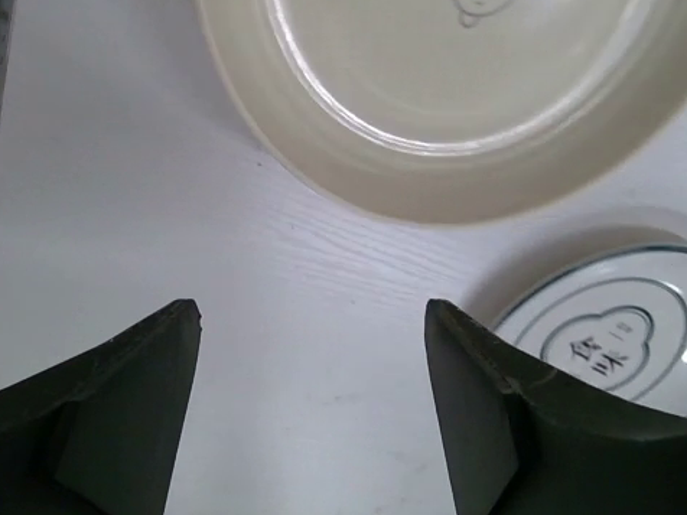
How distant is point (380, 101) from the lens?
0.726 feet

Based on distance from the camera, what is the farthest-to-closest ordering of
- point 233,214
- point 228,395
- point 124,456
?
point 228,395
point 233,214
point 124,456

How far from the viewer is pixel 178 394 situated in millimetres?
131

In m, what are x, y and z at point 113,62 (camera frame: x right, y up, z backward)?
(-0.090, 0.076, -0.217)

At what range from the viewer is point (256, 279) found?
0.281 metres

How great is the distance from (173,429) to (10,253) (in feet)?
0.572

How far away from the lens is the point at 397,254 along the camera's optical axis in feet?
0.942

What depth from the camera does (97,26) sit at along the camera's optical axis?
209 mm

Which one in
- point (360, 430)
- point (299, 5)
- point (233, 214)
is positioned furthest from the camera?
point (360, 430)

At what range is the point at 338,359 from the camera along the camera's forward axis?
12.59 inches

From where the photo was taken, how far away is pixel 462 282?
30.3cm

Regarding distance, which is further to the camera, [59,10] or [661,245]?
[661,245]

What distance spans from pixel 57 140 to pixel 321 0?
0.406 ft

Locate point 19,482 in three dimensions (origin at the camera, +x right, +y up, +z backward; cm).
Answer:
(-3.8, -2.7, -6.6)

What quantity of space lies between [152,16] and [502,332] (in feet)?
0.762

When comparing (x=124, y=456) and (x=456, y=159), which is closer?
(x=124, y=456)

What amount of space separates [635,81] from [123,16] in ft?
0.666

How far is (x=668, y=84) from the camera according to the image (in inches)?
8.79

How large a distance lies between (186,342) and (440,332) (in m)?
0.062

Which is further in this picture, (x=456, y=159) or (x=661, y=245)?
(x=661, y=245)

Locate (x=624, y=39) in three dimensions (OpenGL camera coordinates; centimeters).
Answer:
(11.2, 8.7, -22.4)

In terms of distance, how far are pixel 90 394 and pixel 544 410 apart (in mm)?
66

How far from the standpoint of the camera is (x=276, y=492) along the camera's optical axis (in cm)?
37.7
